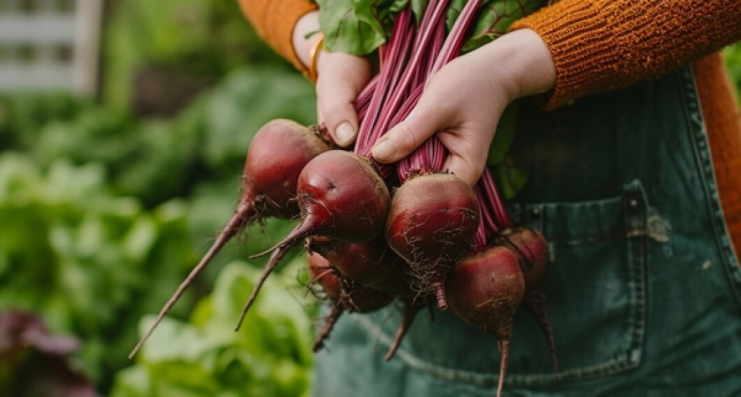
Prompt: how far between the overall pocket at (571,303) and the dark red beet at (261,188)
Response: 26.5 centimeters

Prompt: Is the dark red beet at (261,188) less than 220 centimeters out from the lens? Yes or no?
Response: yes

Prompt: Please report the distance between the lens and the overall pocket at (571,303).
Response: 108.1 centimeters

